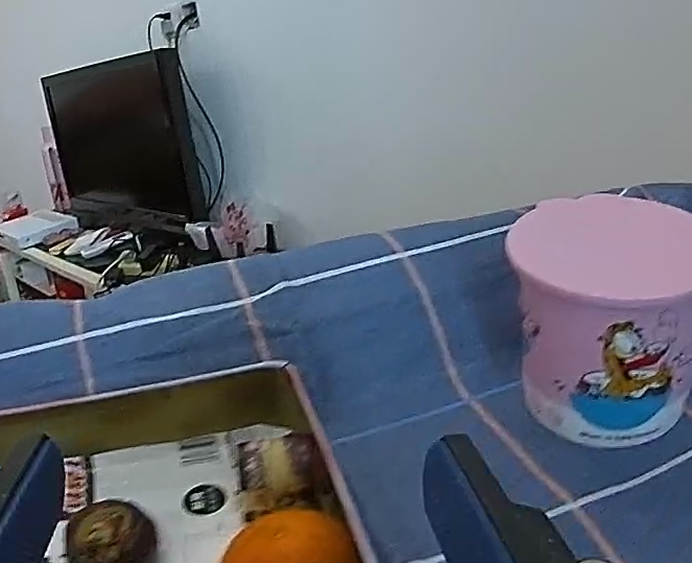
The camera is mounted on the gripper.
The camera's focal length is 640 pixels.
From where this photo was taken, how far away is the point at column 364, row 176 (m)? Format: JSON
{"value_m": 1.34}
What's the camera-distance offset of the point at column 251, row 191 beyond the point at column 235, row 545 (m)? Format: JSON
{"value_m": 1.40}
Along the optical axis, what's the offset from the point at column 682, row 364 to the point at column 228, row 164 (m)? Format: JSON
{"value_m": 1.38}
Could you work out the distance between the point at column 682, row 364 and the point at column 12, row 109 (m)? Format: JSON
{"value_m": 3.03}
